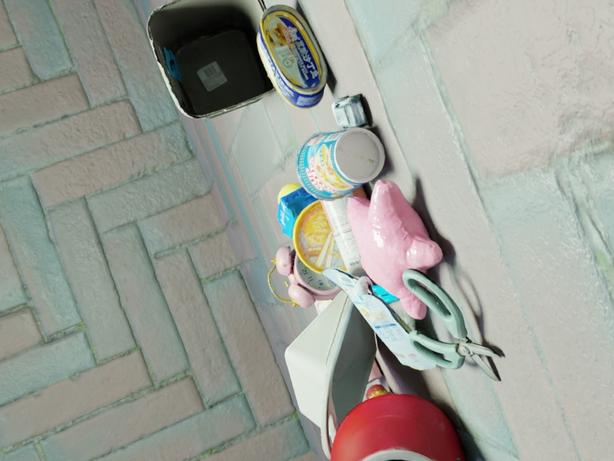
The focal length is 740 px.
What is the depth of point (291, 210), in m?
1.26
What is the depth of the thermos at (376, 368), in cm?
143.4
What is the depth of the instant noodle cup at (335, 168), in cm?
97.8
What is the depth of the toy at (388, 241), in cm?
93.4
